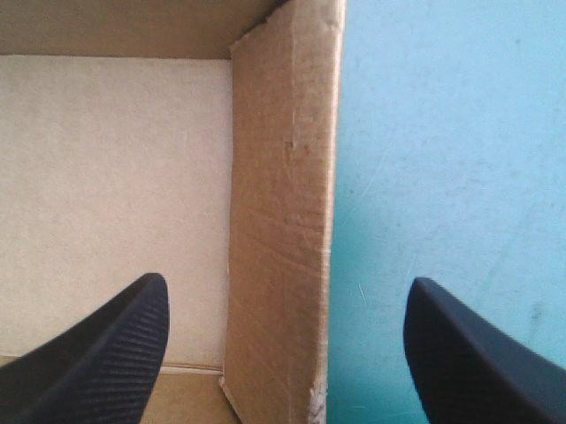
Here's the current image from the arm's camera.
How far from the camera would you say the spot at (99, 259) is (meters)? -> 0.255 m
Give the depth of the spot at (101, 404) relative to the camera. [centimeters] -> 8.2 cm
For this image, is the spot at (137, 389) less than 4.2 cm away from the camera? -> nope
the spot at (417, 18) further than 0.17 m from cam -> yep
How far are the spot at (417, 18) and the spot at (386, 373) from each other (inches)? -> 7.9 in
